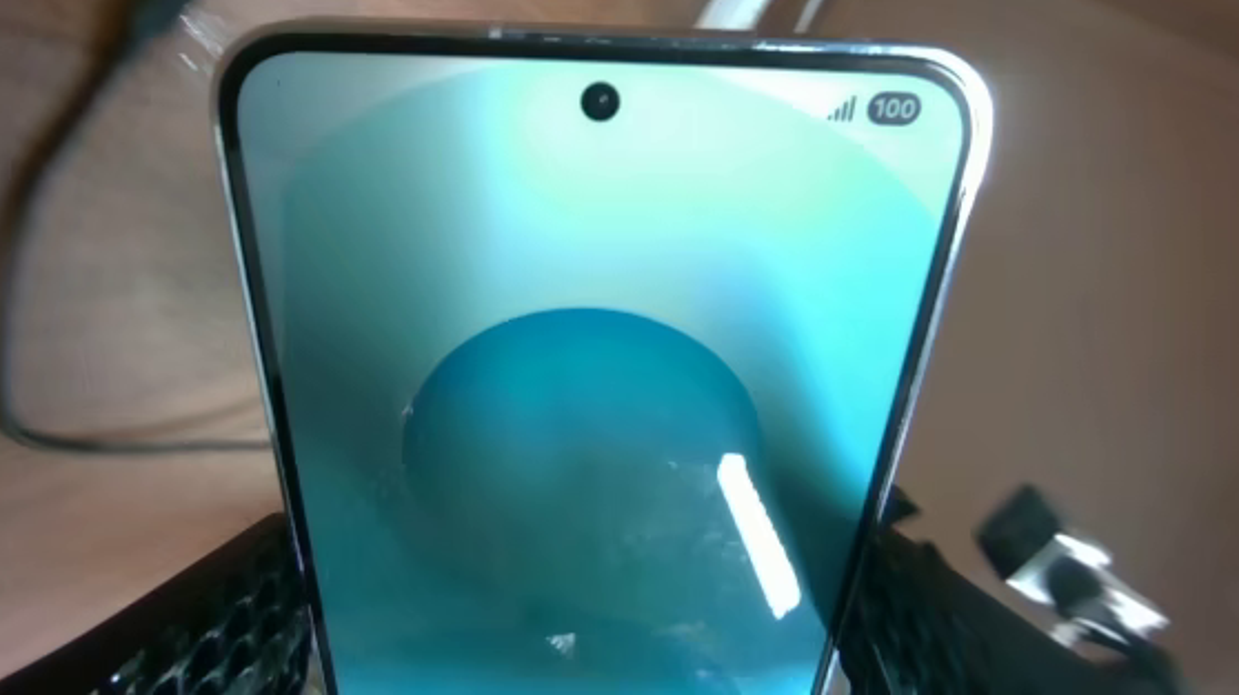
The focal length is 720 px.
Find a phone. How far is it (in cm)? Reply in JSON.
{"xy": [596, 238], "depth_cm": 7.0}
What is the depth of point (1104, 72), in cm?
77.9
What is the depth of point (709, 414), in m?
0.079
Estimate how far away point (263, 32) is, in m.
0.064
